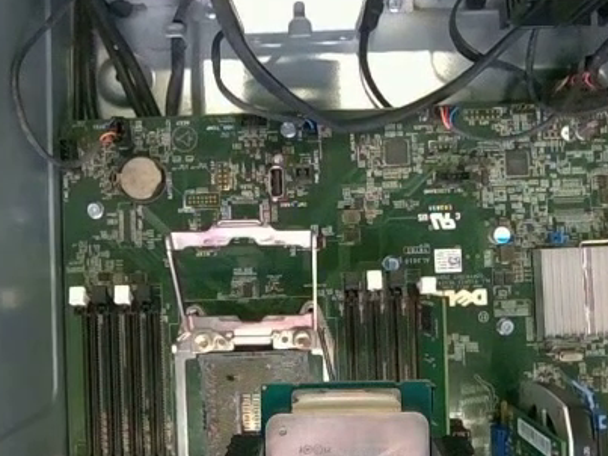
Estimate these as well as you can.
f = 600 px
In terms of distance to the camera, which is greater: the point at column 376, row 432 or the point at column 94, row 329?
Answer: the point at column 94, row 329
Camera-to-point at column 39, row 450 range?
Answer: 26.4 cm
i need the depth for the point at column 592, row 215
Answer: 28.6 cm
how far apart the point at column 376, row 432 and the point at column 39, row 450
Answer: 18.1 cm
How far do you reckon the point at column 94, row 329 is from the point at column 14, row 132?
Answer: 9.6 cm
